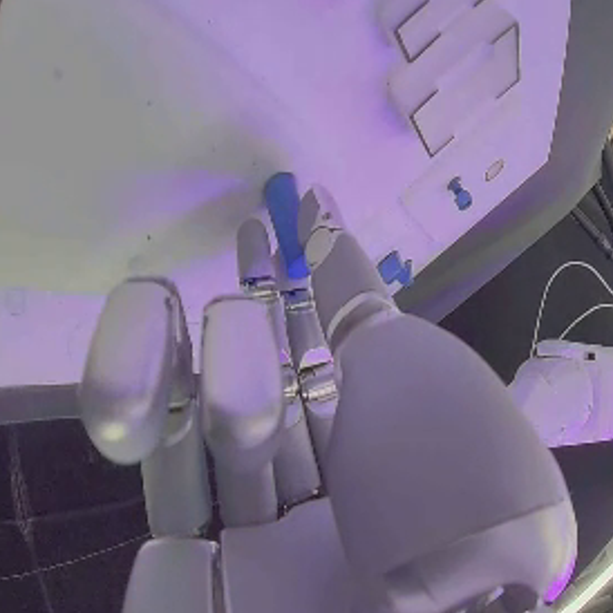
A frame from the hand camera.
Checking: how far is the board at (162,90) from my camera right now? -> 3.6 inches or so.
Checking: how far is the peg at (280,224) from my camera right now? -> 5.2 inches or so.
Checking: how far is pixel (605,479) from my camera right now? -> 26.3 inches or so.
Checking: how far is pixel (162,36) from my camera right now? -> 3.1 inches or so.
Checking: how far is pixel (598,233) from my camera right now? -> 19.7 inches or so.
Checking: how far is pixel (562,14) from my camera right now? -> 4.3 inches or so.
